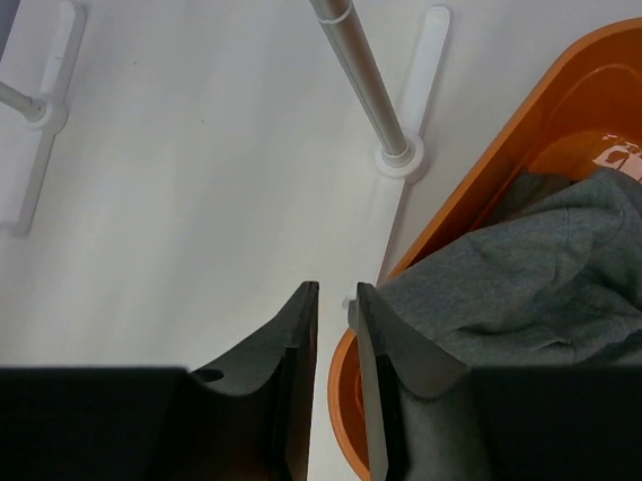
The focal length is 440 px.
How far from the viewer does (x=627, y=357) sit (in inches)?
11.52

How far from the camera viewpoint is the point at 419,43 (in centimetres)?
50.2

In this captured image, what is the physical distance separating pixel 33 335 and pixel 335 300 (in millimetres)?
413

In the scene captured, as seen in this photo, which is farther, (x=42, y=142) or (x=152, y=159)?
(x=42, y=142)

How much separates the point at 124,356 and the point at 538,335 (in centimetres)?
47.4

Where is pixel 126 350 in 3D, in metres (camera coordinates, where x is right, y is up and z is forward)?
(-0.236, -0.135, 0.549)

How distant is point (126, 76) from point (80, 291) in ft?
1.017

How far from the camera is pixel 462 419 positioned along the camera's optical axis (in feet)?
0.121

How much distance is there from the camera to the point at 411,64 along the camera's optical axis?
1.694 feet

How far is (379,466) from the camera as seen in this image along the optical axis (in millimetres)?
79

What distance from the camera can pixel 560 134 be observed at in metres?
0.415

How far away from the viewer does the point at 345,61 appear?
297 mm

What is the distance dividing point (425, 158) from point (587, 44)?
19.4cm

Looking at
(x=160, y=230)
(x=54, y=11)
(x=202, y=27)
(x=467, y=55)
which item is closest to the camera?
(x=467, y=55)

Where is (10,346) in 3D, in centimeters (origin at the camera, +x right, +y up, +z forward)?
(-41.2, -14.1, 60.1)

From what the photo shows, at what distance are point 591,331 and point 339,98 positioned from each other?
1.241 ft

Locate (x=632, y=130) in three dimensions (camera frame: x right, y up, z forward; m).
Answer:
(0.290, 0.103, 0.393)

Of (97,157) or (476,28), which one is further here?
(97,157)

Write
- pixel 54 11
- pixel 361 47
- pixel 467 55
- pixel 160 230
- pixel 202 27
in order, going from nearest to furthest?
pixel 361 47
pixel 467 55
pixel 160 230
pixel 202 27
pixel 54 11

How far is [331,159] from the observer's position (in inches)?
20.51

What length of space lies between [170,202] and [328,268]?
231 mm

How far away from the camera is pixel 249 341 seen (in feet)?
0.313
